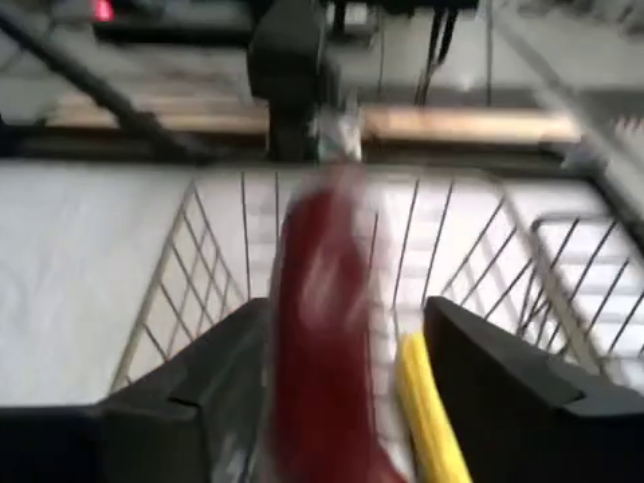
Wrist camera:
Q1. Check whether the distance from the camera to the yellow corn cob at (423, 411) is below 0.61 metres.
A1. yes

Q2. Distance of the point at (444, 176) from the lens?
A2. 0.564 metres

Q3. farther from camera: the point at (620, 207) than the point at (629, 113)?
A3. no

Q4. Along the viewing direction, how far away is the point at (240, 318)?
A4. 0.090 metres

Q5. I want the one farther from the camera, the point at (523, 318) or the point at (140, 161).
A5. the point at (140, 161)

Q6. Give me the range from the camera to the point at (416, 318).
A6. 0.394 metres

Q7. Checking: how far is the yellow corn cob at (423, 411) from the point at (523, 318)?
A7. 0.165 metres

